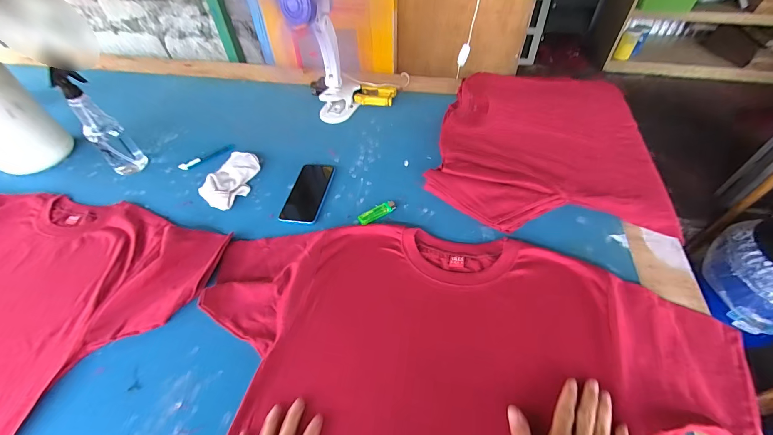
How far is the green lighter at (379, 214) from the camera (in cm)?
65.0
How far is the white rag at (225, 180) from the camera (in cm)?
71.5
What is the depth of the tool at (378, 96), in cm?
90.1
